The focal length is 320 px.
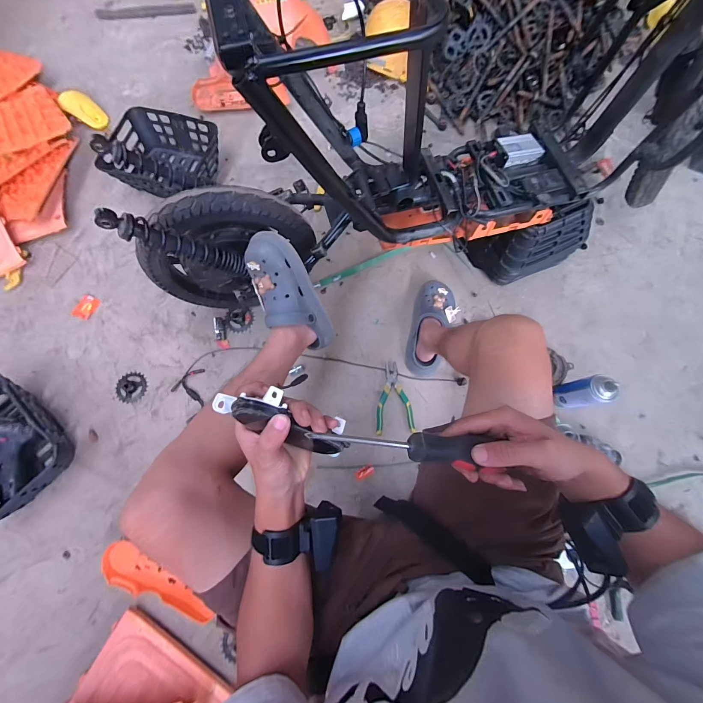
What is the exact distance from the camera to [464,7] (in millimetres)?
1178

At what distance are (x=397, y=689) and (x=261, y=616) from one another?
5.95 inches

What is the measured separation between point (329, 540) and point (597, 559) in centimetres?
26.0

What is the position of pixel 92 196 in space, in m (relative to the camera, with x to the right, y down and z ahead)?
(-0.909, -0.543, 1.111)

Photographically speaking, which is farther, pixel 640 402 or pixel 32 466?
pixel 640 402

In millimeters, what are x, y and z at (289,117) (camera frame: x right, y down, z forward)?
(-80, -300, 407)

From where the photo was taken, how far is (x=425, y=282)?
0.996m

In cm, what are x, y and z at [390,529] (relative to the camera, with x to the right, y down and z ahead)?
(6.2, 28.3, 50.4)

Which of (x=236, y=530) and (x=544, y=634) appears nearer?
(x=544, y=634)

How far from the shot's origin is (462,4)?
3.863 feet

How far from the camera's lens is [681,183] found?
3.932ft

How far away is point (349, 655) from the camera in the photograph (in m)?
0.359

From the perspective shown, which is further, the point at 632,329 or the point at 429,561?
the point at 632,329

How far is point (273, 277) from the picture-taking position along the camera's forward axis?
602 millimetres

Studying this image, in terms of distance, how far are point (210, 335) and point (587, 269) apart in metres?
1.238

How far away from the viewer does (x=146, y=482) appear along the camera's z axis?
0.383 metres

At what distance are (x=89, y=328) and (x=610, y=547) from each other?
1267 millimetres

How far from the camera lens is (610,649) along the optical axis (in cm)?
33.6

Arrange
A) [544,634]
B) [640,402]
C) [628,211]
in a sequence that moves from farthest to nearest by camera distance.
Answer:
[628,211] > [640,402] > [544,634]

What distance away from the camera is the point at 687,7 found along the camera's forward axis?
20.60 inches

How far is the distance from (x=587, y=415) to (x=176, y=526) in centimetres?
103.8

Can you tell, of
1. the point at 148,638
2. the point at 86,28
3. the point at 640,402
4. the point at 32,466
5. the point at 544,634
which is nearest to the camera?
the point at 544,634

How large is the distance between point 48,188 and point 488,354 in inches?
57.57
